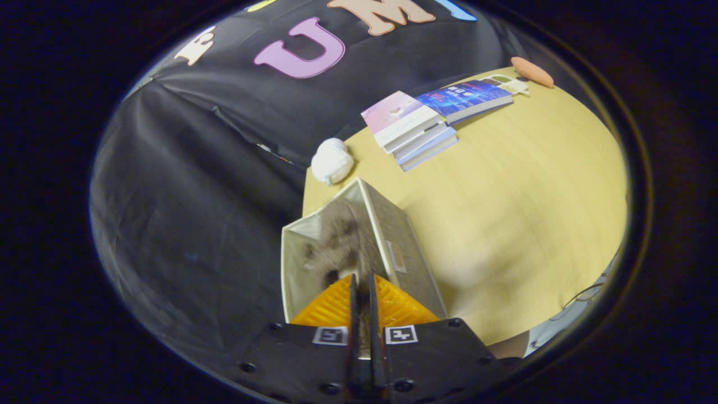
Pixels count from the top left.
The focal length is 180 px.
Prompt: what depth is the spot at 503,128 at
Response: 32.6 centimetres.

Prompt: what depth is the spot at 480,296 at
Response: 22.9 centimetres.

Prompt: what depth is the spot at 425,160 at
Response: 44.0 centimetres.

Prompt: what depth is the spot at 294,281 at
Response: 28.2 centimetres.

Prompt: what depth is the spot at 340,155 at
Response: 54.3 centimetres.

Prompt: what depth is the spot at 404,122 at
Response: 39.7 centimetres.

